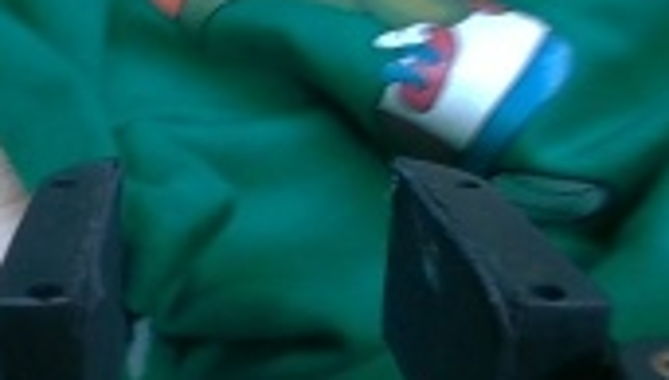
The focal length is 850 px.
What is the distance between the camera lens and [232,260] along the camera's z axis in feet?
0.41

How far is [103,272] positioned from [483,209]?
4.0cm

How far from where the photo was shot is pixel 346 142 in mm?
156

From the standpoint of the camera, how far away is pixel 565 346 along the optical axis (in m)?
0.08

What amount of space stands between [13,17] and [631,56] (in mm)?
118

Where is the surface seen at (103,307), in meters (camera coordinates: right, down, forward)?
(-0.023, 0.012, 0.081)

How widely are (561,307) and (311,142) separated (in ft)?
0.27

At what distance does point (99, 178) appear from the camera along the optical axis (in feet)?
0.31

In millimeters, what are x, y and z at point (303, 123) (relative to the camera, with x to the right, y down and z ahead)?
(-6, -12, 156)

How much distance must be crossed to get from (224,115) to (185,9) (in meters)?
0.03

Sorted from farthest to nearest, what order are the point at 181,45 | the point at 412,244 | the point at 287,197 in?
1. the point at 181,45
2. the point at 287,197
3. the point at 412,244

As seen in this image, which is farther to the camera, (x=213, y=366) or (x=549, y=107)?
(x=549, y=107)

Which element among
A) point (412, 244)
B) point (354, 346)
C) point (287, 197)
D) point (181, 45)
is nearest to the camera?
point (412, 244)

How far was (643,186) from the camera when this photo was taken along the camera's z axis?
159 mm

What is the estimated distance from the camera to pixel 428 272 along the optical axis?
3.62 inches

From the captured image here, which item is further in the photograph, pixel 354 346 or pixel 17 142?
pixel 17 142

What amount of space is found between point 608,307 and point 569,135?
91 mm

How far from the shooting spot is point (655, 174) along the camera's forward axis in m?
0.16

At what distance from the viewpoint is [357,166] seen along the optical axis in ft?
0.50

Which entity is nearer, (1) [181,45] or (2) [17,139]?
(2) [17,139]

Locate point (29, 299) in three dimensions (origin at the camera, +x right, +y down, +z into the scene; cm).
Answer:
(-2.6, 0.9, 7.0)

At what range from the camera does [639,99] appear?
171 millimetres
